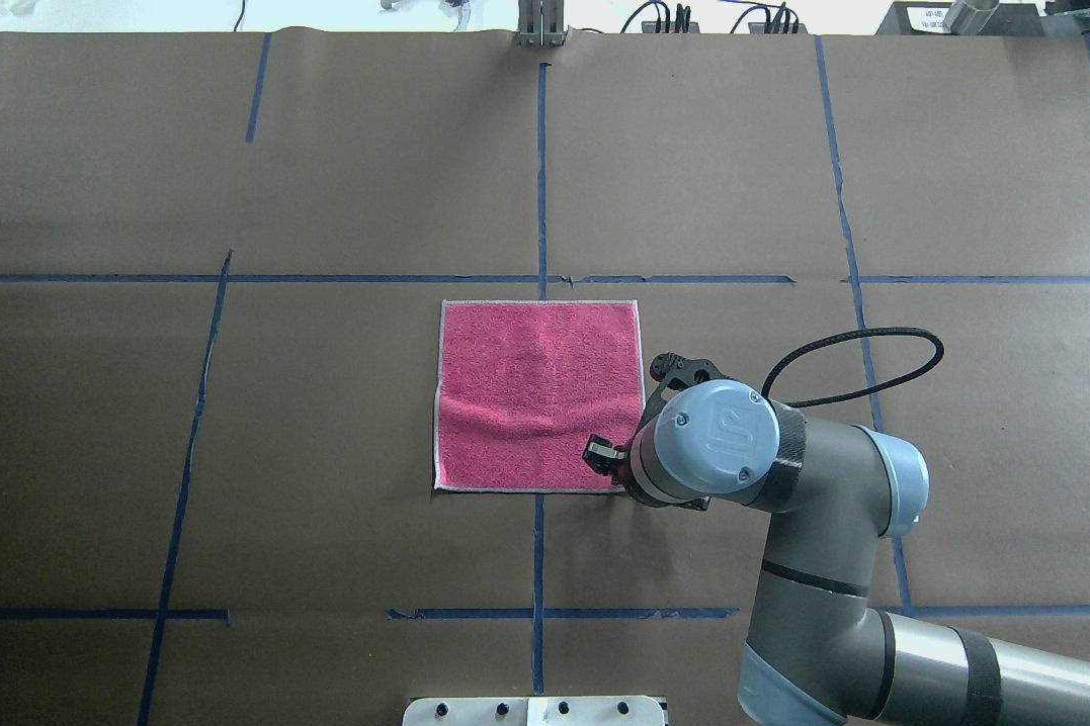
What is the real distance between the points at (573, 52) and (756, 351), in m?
0.515
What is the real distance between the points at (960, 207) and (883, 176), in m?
0.108
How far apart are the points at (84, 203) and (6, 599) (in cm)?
49.6
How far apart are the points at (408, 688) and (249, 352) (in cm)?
43.1
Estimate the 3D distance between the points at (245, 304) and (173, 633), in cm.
38.4
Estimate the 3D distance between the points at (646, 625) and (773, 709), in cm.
28.1
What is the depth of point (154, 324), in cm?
87.0
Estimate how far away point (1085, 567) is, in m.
0.780
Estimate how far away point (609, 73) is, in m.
1.019
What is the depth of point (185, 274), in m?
0.897
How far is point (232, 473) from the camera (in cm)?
80.6
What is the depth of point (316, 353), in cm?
85.9
